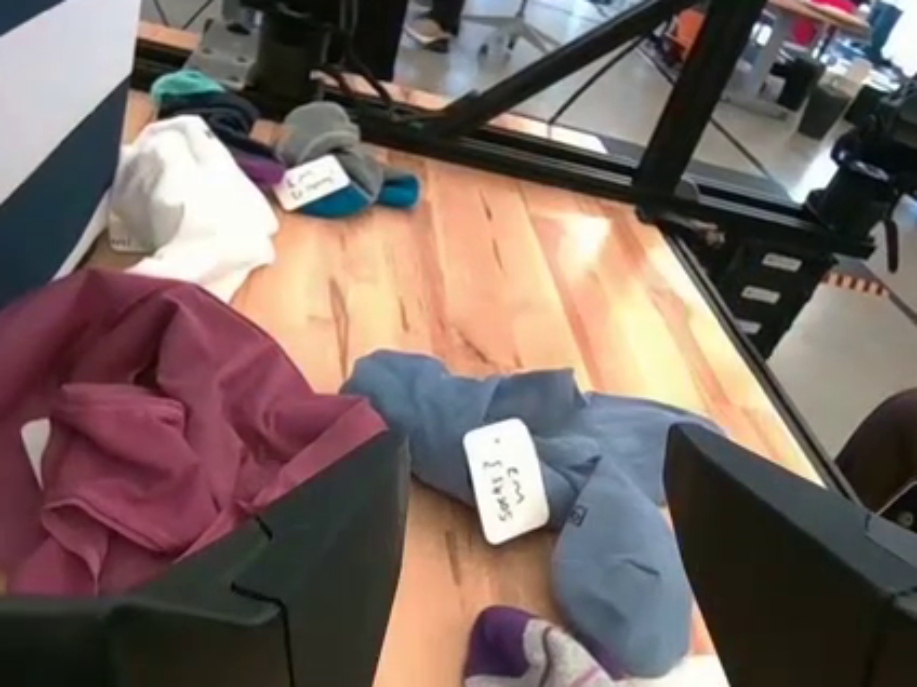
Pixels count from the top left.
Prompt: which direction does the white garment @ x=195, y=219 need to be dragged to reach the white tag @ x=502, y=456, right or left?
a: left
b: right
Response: b

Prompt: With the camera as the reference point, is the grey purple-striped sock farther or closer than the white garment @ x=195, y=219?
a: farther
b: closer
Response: b

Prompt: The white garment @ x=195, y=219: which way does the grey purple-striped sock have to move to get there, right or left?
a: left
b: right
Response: a

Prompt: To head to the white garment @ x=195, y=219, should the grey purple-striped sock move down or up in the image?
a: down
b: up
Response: b

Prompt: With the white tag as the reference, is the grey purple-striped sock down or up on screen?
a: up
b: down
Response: b

